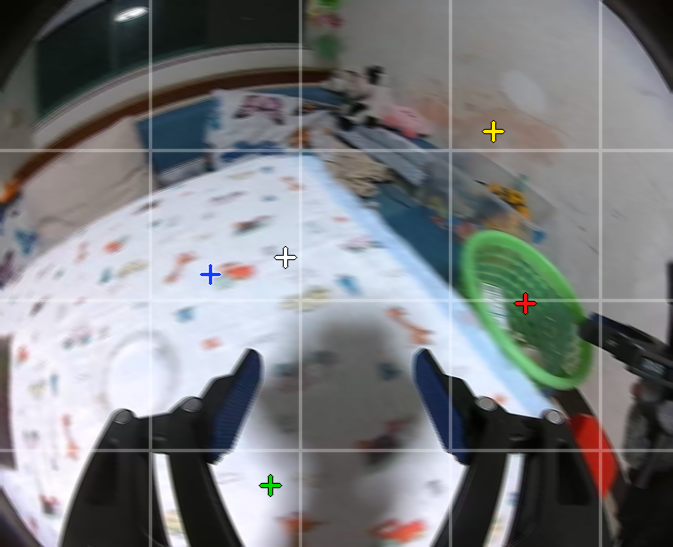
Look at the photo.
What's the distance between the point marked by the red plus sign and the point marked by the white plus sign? About 434 mm.
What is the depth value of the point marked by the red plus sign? About 395 mm.
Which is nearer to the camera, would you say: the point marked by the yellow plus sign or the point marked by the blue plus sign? The point marked by the blue plus sign.
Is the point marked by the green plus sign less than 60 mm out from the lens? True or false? False.
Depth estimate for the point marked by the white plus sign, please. About 284 mm.
